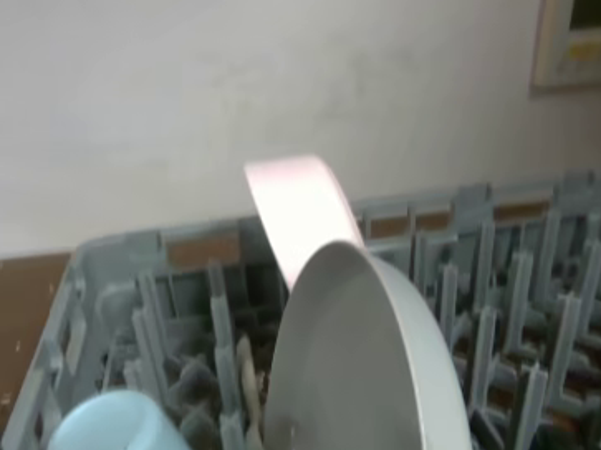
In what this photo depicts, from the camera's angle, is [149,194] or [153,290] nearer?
[153,290]

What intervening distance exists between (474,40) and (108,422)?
0.535 metres

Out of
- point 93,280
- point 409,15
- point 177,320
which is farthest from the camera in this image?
point 409,15

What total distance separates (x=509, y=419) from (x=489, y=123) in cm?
39.0

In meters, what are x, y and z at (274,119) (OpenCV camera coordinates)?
(-0.031, -0.117, 0.608)

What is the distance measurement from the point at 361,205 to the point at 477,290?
0.128m

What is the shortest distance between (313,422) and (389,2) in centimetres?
45.2

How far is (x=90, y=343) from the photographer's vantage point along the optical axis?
40.0 centimetres

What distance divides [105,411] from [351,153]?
1.473ft

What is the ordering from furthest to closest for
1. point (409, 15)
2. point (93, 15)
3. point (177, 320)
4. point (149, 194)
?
point (149, 194), point (409, 15), point (93, 15), point (177, 320)

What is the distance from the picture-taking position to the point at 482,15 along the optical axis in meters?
0.590

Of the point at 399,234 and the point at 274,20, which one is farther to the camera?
the point at 274,20

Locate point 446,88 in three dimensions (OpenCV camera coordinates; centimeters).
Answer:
(16.0, -15.1, 61.9)

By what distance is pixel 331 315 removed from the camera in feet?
0.820

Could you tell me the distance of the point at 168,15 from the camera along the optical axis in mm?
546

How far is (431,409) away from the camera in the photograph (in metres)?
0.141

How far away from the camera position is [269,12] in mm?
558

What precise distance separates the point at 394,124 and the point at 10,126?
1.406 feet

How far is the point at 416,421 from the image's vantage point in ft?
0.454

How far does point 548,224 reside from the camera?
1.639 feet

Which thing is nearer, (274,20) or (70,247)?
(274,20)

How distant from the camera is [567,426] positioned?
1.170 ft

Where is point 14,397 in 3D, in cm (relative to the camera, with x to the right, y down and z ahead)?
(-23.1, 14.0, 40.8)
